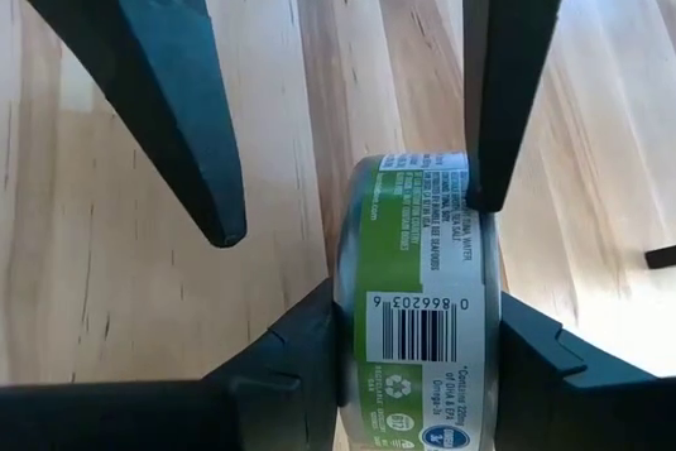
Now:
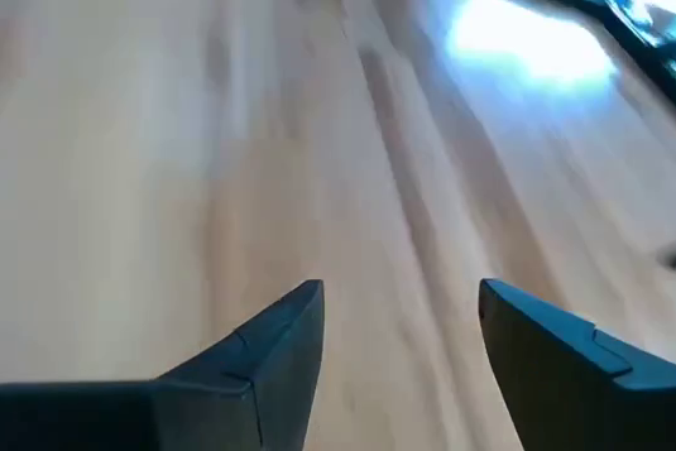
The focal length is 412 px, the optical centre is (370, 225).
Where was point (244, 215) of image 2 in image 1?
[125, 240]
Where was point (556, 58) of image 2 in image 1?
out of view
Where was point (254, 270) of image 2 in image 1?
[136, 328]
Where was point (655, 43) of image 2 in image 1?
out of view
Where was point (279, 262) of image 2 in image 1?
[174, 310]
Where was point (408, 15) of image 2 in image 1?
out of view
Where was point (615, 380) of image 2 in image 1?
on the gripper
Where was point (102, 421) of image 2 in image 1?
on the gripper
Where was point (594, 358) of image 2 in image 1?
on the gripper
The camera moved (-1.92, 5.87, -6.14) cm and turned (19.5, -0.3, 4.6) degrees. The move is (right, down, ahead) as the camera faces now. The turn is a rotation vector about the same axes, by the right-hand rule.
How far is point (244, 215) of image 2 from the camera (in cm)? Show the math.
In image 1: (125, 240)
Lens distortion: small
Without the rotation = (125, 240) rotated by (-19.5, 0.3, -4.6) degrees = (116, 410)
Disparity in y = 410 - 215 = 195 px
Pixels from centre = 410 - 225 = 185 px
Depth = (focal length · move down - pixels from centre · move ahead) / disparity = (412 · 5.87 - 185 · (-6.14)) / 195 = (2418.44 - (-1135.9)) / 195 = 3554.34 / 195 = 18.2 cm
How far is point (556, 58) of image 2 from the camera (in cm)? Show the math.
In image 1: out of view, so can't triangulate
Estimated depth ≈ 42.8 cm
